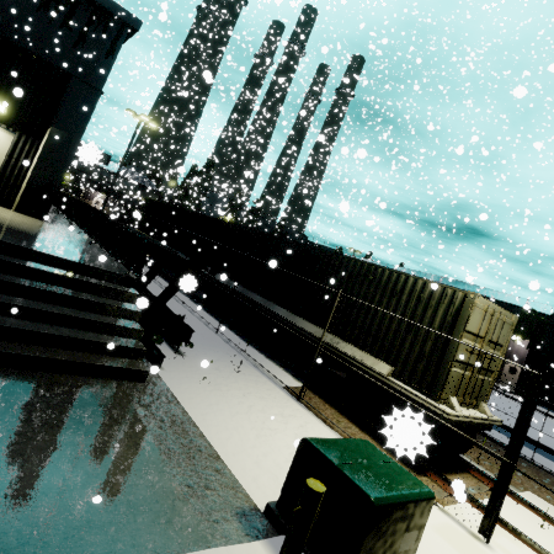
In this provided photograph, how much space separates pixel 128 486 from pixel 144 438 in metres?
1.15

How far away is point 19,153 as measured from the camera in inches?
527

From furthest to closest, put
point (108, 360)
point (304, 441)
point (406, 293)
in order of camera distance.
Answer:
1. point (406, 293)
2. point (108, 360)
3. point (304, 441)

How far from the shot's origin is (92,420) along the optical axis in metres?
6.12

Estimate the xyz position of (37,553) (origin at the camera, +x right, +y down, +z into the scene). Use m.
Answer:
(-2.06, 2.38, 3.78)

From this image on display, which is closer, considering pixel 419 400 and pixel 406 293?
pixel 419 400

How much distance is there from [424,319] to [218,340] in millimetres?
7255

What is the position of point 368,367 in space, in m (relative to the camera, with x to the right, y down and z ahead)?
(2.42, 2.30, 10.33)

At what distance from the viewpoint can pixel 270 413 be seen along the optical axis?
30.5 ft

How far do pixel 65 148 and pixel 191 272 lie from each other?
329 inches

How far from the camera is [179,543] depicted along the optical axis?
4461 millimetres

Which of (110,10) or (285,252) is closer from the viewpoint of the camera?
(285,252)

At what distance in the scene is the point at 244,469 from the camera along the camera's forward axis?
653cm

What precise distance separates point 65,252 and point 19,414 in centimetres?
502

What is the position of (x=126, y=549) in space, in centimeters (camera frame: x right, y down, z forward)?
(-144, 261, 415)

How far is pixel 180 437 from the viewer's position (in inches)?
260

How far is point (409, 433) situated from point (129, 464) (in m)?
5.17

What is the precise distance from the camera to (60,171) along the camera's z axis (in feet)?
45.9

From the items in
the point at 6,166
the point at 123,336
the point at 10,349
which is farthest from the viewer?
the point at 6,166

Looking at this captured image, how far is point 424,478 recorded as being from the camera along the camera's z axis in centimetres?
872

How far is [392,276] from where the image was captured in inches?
425

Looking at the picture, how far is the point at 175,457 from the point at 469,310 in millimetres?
6769

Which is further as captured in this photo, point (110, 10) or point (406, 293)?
point (110, 10)
